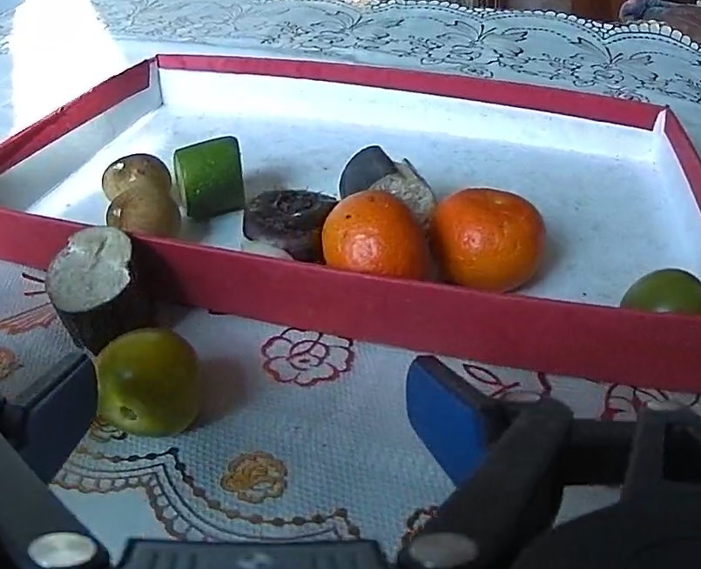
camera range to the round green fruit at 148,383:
17 centimeters
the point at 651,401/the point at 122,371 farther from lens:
the point at 651,401
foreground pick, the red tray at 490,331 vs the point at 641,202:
the red tray at 490,331
